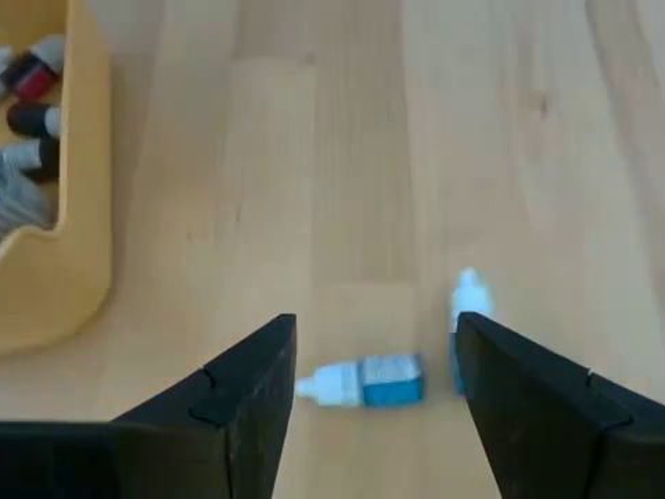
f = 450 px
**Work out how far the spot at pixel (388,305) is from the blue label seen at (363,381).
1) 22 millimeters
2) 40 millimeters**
2)

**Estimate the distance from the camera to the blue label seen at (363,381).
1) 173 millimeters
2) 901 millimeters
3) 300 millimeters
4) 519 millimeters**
1)

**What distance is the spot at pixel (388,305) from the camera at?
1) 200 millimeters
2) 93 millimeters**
1)

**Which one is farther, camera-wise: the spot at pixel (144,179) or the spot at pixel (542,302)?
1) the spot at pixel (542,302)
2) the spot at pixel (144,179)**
2)

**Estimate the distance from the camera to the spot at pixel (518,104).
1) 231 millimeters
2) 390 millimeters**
1)

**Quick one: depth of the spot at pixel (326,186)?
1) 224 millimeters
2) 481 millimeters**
1)

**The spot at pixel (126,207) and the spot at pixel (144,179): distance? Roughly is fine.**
18 millimeters.

